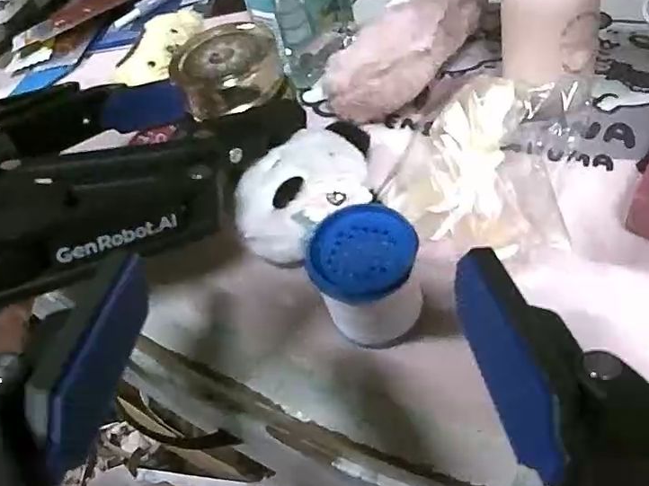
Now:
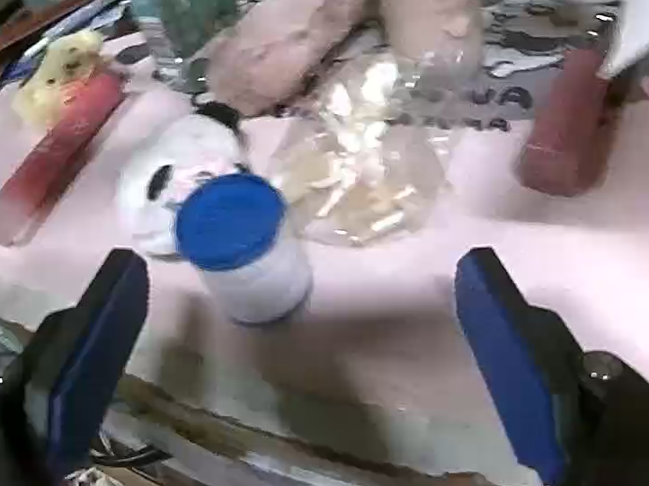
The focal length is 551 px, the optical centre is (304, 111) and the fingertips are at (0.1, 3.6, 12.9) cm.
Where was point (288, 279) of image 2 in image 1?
[410, 307]
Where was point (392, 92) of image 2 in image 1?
[510, 121]
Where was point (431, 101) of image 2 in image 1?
[542, 129]
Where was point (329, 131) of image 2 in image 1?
[447, 154]
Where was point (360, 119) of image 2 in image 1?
[480, 146]
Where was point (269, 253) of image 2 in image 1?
[402, 287]
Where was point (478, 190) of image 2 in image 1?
[584, 230]
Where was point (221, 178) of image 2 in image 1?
[358, 204]
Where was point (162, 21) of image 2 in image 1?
[276, 15]
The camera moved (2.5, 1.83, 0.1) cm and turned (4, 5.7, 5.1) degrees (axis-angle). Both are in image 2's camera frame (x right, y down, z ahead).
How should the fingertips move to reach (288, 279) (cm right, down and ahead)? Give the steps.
Match in image 1: (410, 307)
Lens distortion: too large to triangulate
Estimated depth ≈ 14.5 cm
Right of the camera ≈ -0.4 cm
Down from the camera ≈ 4.6 cm
Offset = (right, down, depth) − fingertips = (-0.4, 4.6, 14.5) − (0.1, 3.6, 12.9) = (-0.5, 1.0, 1.6) cm
Is that point where the fingertips would close? maybe
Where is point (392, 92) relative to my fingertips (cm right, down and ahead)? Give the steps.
Match in image 1: (510, 121)
Lens distortion: too large to triangulate
Estimated depth ≈ 20.0 cm
Right of the camera = (x − centre x) × depth ÷ focal length = (392 − 304) × 20.0 ÷ 551 = 3.2 cm
Down from the camera = (y − centre y) × depth ÷ focal length = (92 − 111) × 20.0 ÷ 551 = -0.7 cm
Offset = (right, down, depth) − fingertips = (3.2, -0.7, 20.0) − (0.1, 3.6, 12.9) = (3.1, -4.3, 7.1) cm
Is that point where the fingertips would close? no
